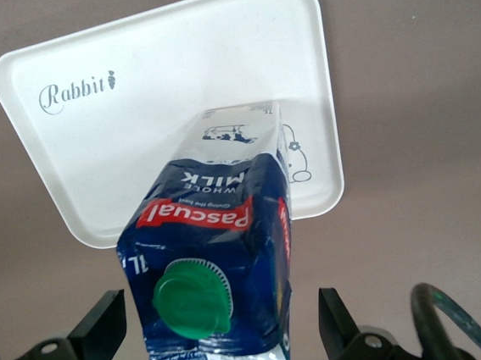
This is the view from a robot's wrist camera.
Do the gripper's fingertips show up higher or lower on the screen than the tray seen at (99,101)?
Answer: The gripper's fingertips are lower in the photo.
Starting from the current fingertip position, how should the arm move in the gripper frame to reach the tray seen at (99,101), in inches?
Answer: For the jaws to reach the tray, they need to travel 4.8 inches left, 4.4 inches up and 6.1 inches forward.
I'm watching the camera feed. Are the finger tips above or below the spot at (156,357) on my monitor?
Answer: In the picture, the finger tips are above the spot at (156,357).
